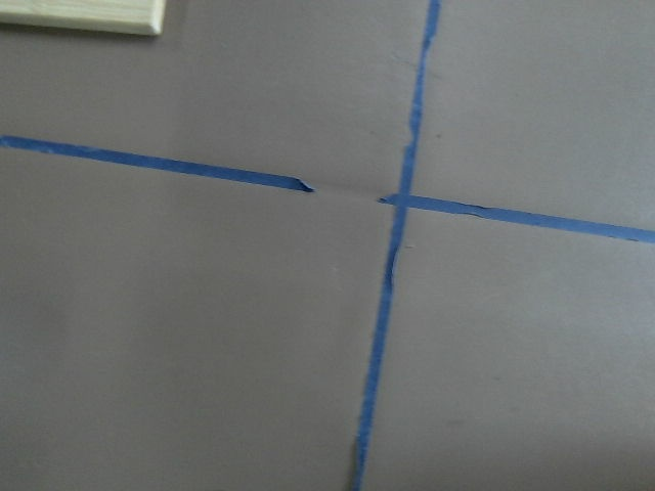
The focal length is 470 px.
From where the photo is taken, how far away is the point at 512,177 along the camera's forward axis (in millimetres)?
390

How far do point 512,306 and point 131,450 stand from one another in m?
0.33

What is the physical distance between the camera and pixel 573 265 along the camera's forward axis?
385mm

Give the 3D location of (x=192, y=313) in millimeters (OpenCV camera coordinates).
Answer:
(-110, 56, 383)

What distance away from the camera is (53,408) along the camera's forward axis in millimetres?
378

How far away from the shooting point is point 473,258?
1.264 ft

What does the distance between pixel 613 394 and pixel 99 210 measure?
17.41 inches

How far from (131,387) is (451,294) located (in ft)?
0.88

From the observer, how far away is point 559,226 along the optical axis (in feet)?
1.27

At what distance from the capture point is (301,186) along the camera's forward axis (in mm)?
389

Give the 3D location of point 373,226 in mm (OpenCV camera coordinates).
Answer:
(36, -14, 387)

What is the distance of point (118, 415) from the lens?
37.7cm

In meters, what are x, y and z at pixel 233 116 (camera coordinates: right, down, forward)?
(-0.079, -0.106, 0.393)

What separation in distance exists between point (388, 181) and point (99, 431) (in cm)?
30.7

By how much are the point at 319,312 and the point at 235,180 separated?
0.421 feet

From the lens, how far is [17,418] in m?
0.38

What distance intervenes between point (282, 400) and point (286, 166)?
0.622 ft

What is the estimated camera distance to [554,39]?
1.303ft
